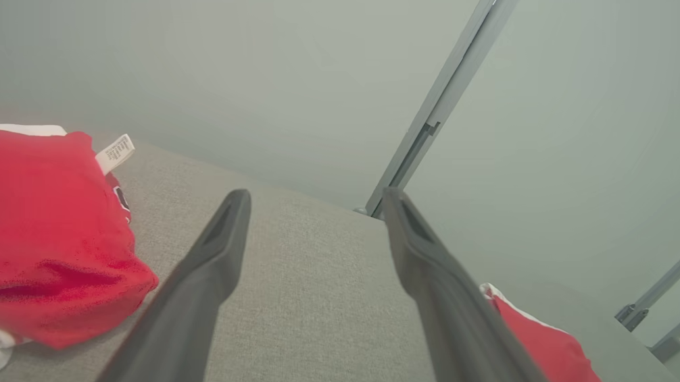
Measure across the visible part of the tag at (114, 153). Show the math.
True size ≈ 3.0 cm
Endpoints: (100, 165), (131, 142)
Size in pixels = √((131 - 100)² + (165 - 142)²) = 39 px
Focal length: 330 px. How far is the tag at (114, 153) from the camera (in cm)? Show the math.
Distance = focal length × true size / size in pixels = 330 × 3.0 / 39 = 25.4 cm
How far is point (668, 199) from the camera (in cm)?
90.5
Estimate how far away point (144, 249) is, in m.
0.27
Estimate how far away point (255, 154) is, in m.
0.73
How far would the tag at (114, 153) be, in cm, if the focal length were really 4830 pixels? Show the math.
Distance = focal length × true size / size in pixels = 4830 × 3.0 / 39 = 371.5 cm
